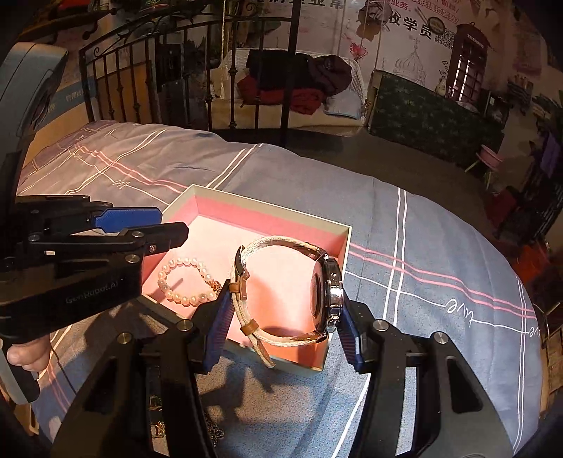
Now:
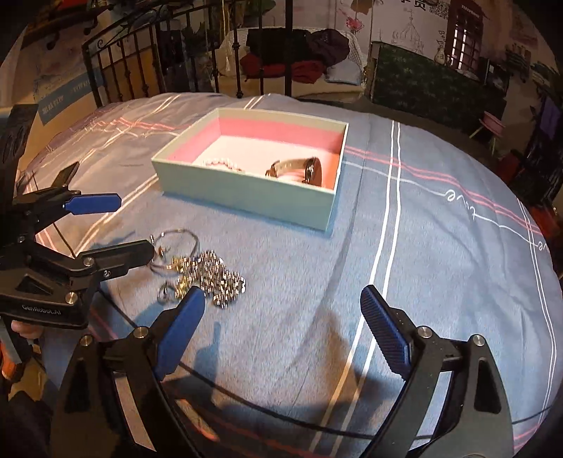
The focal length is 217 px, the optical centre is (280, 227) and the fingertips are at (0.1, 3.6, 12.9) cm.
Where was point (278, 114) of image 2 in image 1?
[267, 207]
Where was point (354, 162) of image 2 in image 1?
[352, 271]
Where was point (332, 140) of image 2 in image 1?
[331, 243]
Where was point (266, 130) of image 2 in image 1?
[251, 220]
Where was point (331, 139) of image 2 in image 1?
[331, 242]
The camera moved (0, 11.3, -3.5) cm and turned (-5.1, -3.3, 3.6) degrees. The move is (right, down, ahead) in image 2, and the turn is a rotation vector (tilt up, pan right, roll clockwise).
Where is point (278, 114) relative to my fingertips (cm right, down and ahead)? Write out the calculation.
Same point in image 1: (267, 207)
Lens distortion: too large to triangulate
Depth by eye ≈ 27.3 cm
Right of the camera ≈ -0.3 cm
Down from the camera ≈ -15.7 cm
From the fingertips = (right, down, depth) - fingertips = (-0.3, -15.7, 27.3) - (0.1, 3.6, 12.9) = (-0.4, -19.3, 14.4) cm
Would closing now pinch that exact spot? no
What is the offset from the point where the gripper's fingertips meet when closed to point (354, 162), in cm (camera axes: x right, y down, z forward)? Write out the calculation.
Same point in image 1: (352, 271)
Lens distortion: too large to triangulate
Depth by eye ≈ 27.9 cm
Right of the camera ≈ 10.1 cm
Down from the camera ≈ -8.9 cm
From the fingertips = (right, down, depth) - fingertips = (10.1, -8.9, 27.9) - (0.1, 3.6, 12.9) = (10.0, -12.5, 15.0) cm
Would closing now pinch that exact spot? no
